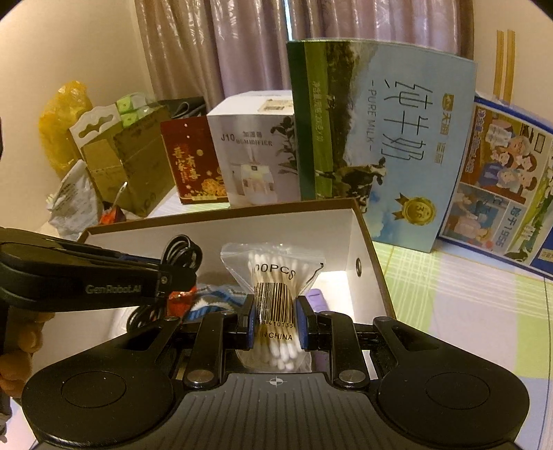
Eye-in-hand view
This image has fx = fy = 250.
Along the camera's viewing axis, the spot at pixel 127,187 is 932 millimetres out.
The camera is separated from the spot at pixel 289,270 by 140 millimetres.
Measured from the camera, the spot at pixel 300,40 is 209 millimetres away.
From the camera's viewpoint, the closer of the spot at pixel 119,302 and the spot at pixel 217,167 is the spot at pixel 119,302.
